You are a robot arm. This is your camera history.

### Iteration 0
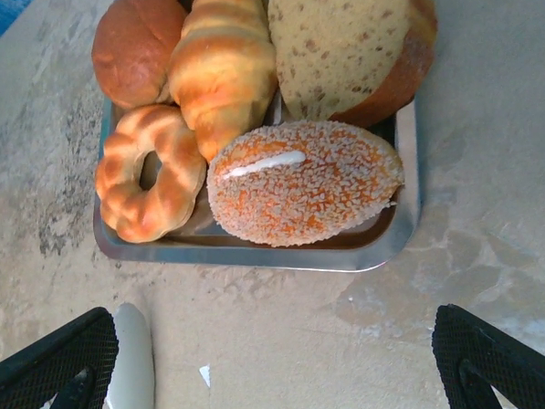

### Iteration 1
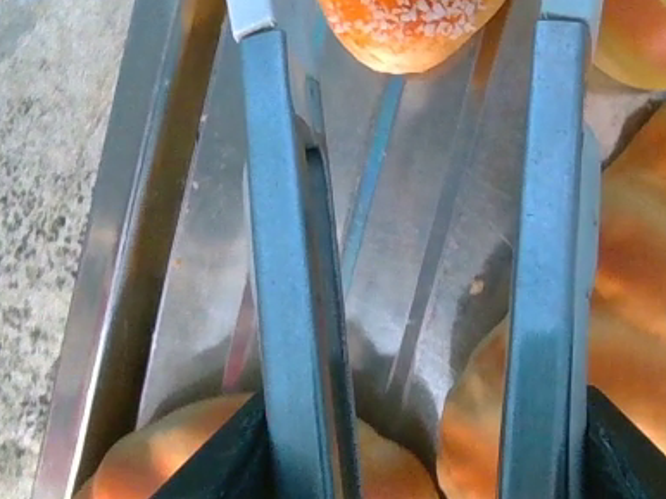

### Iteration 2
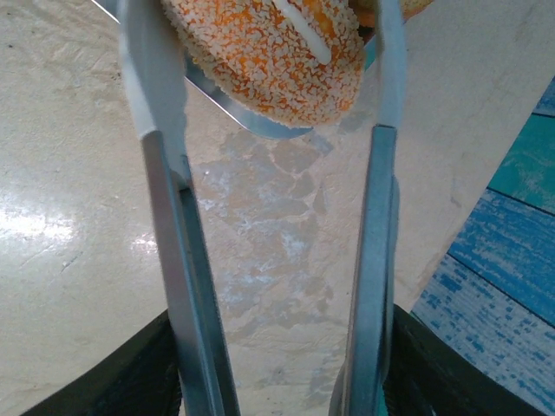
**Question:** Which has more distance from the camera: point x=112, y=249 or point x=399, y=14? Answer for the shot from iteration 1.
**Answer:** Point x=112, y=249

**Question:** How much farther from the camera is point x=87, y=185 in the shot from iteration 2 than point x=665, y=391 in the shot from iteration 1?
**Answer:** 1.7 inches

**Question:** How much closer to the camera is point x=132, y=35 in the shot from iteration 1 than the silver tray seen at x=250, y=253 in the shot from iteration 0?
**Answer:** 1.7 inches

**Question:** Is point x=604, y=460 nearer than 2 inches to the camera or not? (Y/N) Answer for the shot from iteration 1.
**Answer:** N

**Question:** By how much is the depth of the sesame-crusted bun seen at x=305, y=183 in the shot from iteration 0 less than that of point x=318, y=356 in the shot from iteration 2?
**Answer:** 5.4 inches

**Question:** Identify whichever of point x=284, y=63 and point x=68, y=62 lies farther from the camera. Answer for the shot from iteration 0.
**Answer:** Point x=68, y=62

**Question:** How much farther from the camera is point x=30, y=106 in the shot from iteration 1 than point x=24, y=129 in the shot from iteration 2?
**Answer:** 1.5 inches

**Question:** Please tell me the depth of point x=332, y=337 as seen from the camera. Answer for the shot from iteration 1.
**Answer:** Roughly 3.4 inches

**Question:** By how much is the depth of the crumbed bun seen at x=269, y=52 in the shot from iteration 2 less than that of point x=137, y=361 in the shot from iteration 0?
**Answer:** 5.2 inches

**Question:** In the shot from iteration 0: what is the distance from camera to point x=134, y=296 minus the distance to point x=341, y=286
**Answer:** Roughly 3.2 inches

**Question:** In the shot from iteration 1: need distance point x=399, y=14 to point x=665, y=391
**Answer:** Roughly 3.6 inches

